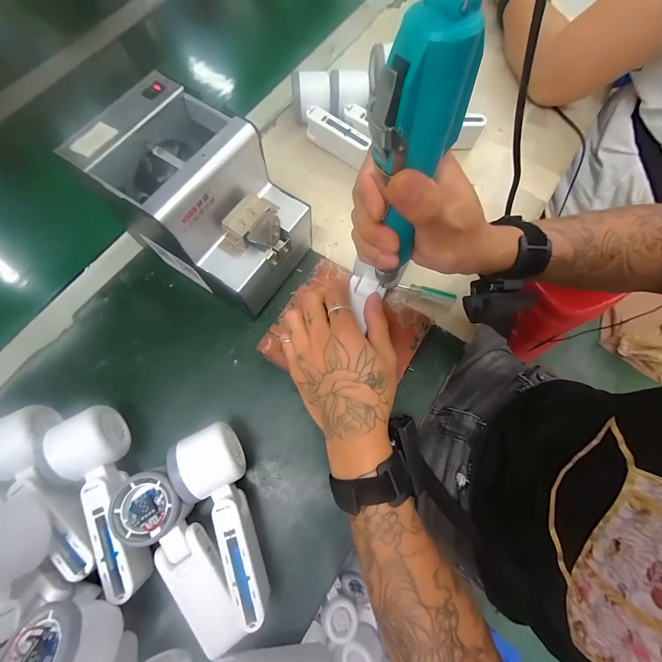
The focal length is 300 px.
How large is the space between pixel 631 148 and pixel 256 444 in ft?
2.227

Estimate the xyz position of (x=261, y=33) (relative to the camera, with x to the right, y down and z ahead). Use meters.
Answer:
(-0.280, -1.207, 1.230)

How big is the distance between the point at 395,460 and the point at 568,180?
0.566m

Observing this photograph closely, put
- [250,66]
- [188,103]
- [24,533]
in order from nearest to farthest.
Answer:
1. [24,533]
2. [188,103]
3. [250,66]

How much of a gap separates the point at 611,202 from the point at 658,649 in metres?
0.582

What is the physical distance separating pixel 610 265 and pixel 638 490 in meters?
0.195

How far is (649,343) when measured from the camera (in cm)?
101.9

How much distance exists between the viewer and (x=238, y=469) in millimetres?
284

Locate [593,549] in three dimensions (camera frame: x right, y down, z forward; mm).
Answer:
(190, 158, 219)

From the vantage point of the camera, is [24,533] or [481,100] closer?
[24,533]

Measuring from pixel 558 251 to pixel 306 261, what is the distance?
26.3cm

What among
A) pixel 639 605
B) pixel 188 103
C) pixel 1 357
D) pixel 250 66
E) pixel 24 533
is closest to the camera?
pixel 639 605

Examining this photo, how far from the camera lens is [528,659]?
0.520 m

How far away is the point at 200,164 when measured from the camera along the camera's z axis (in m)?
0.256

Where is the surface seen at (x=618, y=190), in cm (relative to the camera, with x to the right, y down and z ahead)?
(46.3, -22.7, 48.9)

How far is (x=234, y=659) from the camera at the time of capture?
0.858ft

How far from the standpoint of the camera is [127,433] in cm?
31.4

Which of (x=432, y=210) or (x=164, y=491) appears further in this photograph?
(x=164, y=491)

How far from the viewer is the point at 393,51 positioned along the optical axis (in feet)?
0.430

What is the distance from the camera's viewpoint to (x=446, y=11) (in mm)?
120

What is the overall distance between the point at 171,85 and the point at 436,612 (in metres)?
0.490

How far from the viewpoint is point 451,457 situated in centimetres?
44.2

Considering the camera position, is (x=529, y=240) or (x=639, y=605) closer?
(x=639, y=605)
